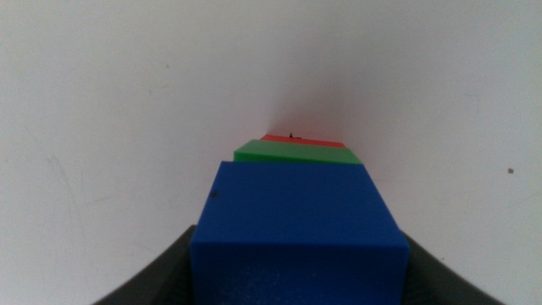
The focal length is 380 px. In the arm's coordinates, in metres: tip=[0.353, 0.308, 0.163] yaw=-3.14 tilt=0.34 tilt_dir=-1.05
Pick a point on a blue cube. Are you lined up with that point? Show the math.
Blue cube: at (295, 211)
Where the gripper would land: (292, 253)
Error right in the picture ≈ 0.001 m
Error up in the picture ≈ 0.014 m
Picture right, in the arm's axes = (cos(yaw), sin(yaw)) = (cos(-3.14), sin(-3.14)) = (-1.000, -0.002)
Picture up, in the arm's axes = (-sin(yaw), cos(yaw)) = (0.002, -1.000)
Move = error right * picture right + error up * picture up = 0.001 * (-1.000, -0.002) + 0.014 * (0.002, -1.000) = (-0.001, -0.014) m
New position = tip + move = (0.353, 0.308) + (-0.001, -0.014) = (0.352, 0.294) m
Length of the move = sqrt((-0.001)^2 + (-0.014)^2) = 0.014 m
Lined up (within 0.02 m)? 0.014 < 0.02, so yes
